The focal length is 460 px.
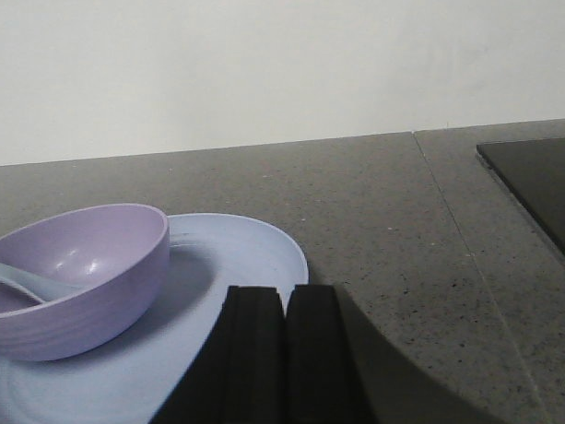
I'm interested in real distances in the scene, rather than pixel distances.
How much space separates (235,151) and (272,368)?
0.598 metres

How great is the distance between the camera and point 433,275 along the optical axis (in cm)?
31.9

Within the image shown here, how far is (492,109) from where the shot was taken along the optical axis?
617 mm

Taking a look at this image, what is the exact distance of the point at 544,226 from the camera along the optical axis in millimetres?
359

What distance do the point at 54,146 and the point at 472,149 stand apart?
62.0 centimetres

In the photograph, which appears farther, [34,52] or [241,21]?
[34,52]

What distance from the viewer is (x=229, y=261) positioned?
0.358 metres

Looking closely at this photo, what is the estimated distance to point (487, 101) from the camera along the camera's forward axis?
2.016 ft

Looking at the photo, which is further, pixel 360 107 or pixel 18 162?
pixel 18 162

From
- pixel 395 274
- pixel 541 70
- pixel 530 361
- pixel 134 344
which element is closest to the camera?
pixel 530 361

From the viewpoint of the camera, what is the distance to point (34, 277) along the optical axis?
0.298 metres

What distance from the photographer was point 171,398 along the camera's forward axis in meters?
0.073

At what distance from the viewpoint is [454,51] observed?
59.4 cm

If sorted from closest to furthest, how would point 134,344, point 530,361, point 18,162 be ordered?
point 530,361
point 134,344
point 18,162

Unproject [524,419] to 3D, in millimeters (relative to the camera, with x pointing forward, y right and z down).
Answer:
(210, 109, 94)

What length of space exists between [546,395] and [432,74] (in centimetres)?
48.2

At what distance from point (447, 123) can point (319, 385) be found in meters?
0.616

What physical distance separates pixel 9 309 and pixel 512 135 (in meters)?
0.563

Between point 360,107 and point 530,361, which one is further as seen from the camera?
point 360,107

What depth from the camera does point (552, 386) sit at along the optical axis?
0.224 metres

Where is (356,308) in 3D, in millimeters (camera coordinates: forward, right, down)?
(102, 16, 21)

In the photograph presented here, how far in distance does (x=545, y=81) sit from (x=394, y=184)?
29.1 cm

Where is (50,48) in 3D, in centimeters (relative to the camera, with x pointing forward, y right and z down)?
(66.8, -33.9, -24.0)
